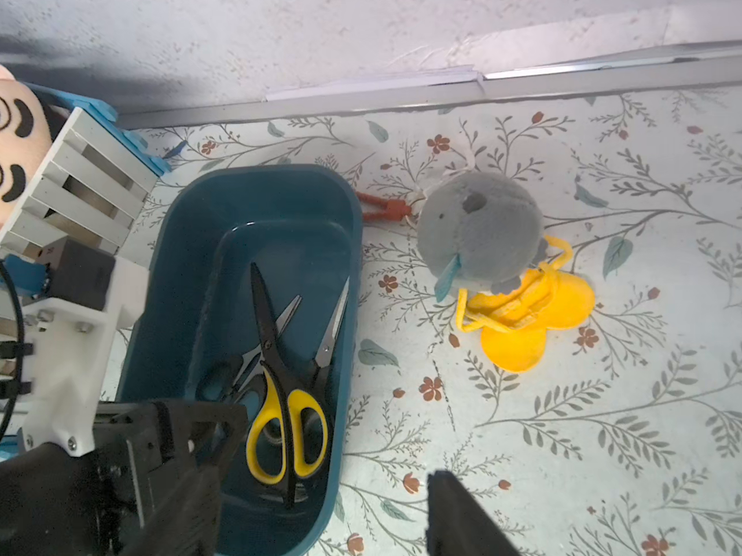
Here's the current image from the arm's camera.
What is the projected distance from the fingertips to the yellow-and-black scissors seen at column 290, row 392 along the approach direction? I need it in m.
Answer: Roughly 0.156 m ahead of the tips.
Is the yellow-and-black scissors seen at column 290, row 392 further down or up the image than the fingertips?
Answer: In the image, the yellow-and-black scissors seen at column 290, row 392 appears further up.
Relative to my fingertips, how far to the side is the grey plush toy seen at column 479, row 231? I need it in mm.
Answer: About 94 mm right, I think.
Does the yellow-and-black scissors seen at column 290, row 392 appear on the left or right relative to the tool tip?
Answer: Looks like left.
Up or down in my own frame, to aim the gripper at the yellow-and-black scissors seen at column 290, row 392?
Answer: It's down in the gripper's frame.
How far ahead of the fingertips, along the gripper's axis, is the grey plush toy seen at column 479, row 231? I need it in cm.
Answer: Estimated 15.7 cm.
